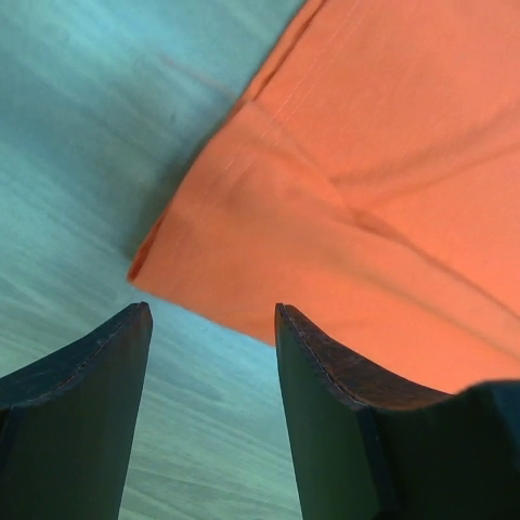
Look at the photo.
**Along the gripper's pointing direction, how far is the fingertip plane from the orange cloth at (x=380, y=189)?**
Around 8.2 cm forward.

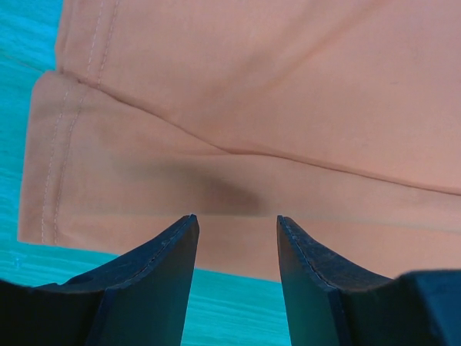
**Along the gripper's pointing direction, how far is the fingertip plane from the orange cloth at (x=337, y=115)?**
Around 5.9 cm forward.

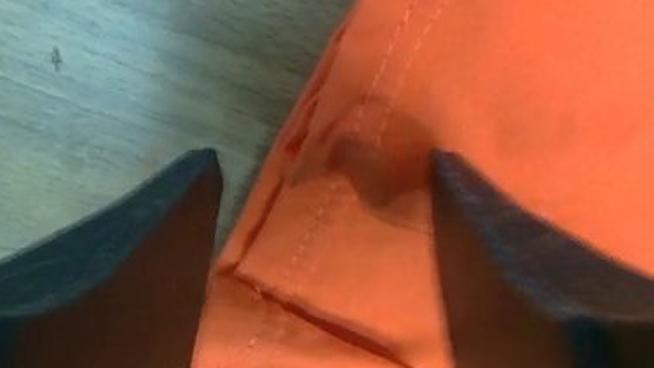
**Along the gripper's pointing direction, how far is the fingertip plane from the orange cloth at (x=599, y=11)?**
Around 2.7 cm forward.

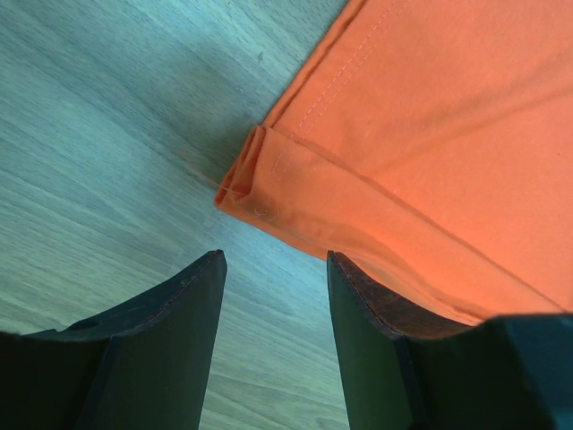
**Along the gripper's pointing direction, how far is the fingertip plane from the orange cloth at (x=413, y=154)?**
Around 7.5 cm forward.

